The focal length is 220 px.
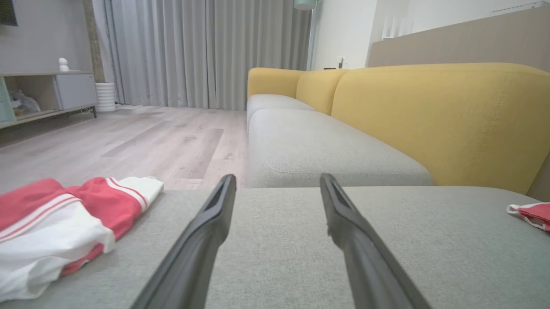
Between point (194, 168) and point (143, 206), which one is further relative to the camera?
point (194, 168)

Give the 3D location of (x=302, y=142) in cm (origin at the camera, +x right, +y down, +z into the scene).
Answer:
(9.5, -4.0, 74.0)

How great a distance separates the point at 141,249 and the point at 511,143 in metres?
0.892

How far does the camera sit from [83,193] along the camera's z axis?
27.3 centimetres

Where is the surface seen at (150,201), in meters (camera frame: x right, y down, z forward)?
(-0.190, 0.072, 0.324)

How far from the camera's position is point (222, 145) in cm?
177.8

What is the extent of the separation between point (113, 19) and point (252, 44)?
6.427 feet

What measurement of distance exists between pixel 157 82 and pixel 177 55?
0.517 metres

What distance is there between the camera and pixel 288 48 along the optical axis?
3398mm

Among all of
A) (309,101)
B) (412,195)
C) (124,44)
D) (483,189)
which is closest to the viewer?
(412,195)

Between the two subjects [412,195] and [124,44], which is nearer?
[412,195]

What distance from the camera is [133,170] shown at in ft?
4.121

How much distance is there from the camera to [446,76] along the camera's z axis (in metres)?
0.714

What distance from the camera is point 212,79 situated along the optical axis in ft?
11.115

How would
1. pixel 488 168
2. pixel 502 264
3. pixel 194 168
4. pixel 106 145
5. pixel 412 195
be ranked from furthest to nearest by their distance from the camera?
pixel 106 145 → pixel 194 168 → pixel 488 168 → pixel 412 195 → pixel 502 264

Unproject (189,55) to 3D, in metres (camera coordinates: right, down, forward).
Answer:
(-1.281, -1.488, 3.248)

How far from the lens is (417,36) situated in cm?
123.3

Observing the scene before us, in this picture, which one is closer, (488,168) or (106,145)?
(488,168)

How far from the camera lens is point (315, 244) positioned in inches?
10.06

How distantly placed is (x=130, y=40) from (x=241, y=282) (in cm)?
395.5

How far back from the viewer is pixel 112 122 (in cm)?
226.6

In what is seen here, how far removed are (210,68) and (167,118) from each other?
3.839ft

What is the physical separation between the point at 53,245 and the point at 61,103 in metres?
2.493
